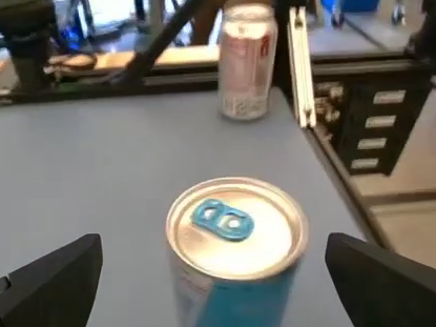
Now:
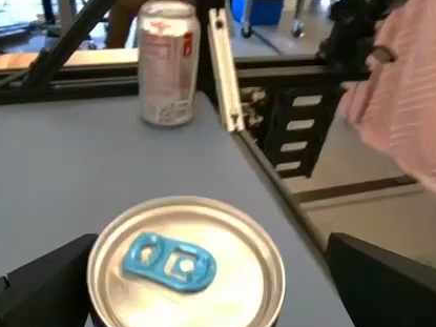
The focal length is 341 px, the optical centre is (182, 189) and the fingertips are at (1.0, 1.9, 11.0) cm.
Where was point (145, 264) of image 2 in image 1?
[206, 219]
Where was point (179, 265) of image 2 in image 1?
[229, 222]
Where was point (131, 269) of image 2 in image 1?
[196, 221]
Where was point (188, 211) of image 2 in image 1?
[243, 189]
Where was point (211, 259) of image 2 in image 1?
[251, 221]
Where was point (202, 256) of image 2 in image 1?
[246, 218]
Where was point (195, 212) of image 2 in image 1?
[248, 190]
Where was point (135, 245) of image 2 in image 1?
[201, 206]
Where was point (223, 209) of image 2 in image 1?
[267, 188]
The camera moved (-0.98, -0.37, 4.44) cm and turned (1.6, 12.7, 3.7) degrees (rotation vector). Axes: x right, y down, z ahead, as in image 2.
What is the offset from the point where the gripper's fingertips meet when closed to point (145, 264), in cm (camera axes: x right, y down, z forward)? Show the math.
In image 1: (206, 219)
Lens distortion: small
With the camera's turn undone = (206, 219) rotated by (-1.6, -12.7, -3.7) degrees = (132, 230)
Parallax in y = 230 − 264 = -34 px
Pixels from centre = 230 − 189 = 41 px
Depth = (focal length × move down − pixels from centre × move ahead) ÷ parallax = (341 × (-0.37) − 41 × 4.44) ÷ (-34) = (-126.17 − 182.04) ÷ (-34) = -308.21 ÷ (-34) = 9.1 cm
Right of the camera = (x − centre x) × depth ÷ focal length = (145 − 182) × 9.1 ÷ 341 = -1.0 cm
Down from the camera = (y − centre y) × depth ÷ focal length = (264 − 189) × 9.1 ÷ 341 = 2.0 cm
Offset = (right, down, depth) − fingertips = (-1.0, 2.0, 9.1) − (1.0, 1.9, 11.0) = (-2.0, 0.1, -1.9) cm
Between the fingers? yes
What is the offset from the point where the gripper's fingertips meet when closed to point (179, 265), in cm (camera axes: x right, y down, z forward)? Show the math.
In image 1: (229, 222)
Lens distortion: small
With the camera's turn undone = (229, 222) rotated by (-1.6, -12.7, -3.7) degrees = (155, 231)
Parallax in y = 231 − 265 = -34 px
Pixels from centre = 231 − 189 = 42 px
Depth = (focal length × move down − pixels from centre × move ahead) ÷ parallax = (341 × (-0.37) − 42 × 4.44) ÷ (-34) = (-126.17 − 186.48) ÷ (-34) = -312.65 ÷ (-34) = 9.2 cm
Right of the camera = (x − centre x) × depth ÷ focal length = (179 − 182) × 9.2 ÷ 341 = -0.1 cm
Down from the camera = (y − centre y) × depth ÷ focal length = (265 − 189) × 9.2 ÷ 341 = 2.1 cm
Offset = (right, down, depth) − fingertips = (-0.1, 2.1, 9.2) − (1.0, 1.9, 11.0) = (-1.1, 0.2, -1.8) cm
Between the fingers? yes
